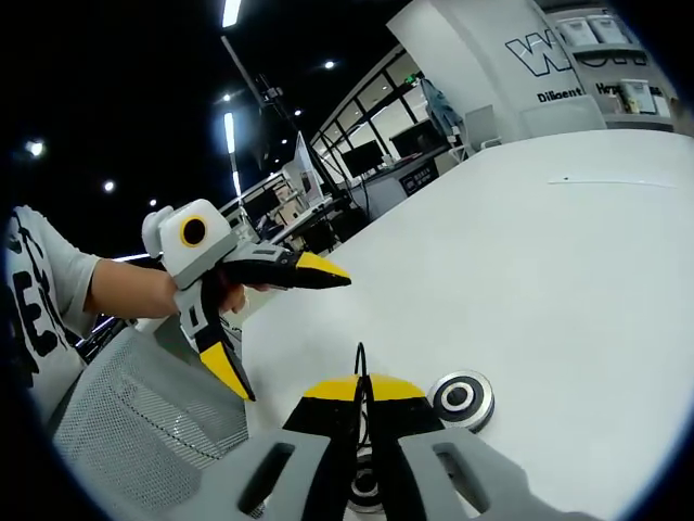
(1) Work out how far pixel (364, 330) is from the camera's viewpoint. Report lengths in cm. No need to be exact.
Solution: Roughly 25 cm.
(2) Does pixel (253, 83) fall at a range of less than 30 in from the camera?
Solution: yep
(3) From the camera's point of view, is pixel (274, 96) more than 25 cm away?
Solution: yep
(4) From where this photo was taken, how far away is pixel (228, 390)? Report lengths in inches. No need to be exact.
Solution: Looks like 10 in.
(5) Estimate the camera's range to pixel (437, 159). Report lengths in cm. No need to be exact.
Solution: It's 204 cm away.
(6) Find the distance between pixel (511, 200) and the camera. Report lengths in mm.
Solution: It's 321 mm away.
